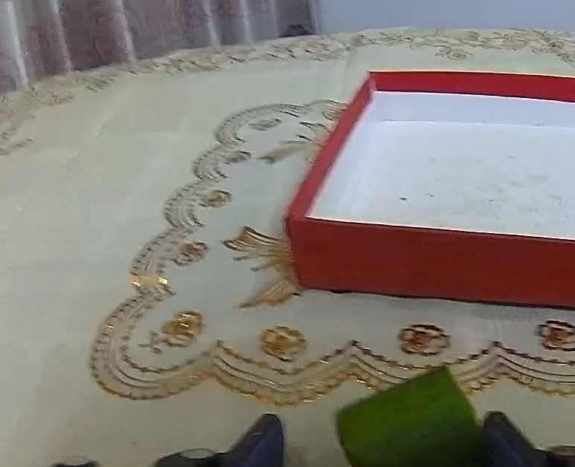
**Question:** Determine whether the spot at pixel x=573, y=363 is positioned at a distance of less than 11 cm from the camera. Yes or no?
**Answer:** no

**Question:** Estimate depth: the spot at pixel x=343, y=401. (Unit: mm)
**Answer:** 180

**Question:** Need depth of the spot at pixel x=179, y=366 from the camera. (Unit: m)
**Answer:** 0.206

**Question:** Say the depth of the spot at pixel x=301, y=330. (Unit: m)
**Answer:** 0.211

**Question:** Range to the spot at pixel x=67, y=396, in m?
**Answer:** 0.201

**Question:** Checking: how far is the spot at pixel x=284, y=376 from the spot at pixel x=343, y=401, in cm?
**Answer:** 2.5

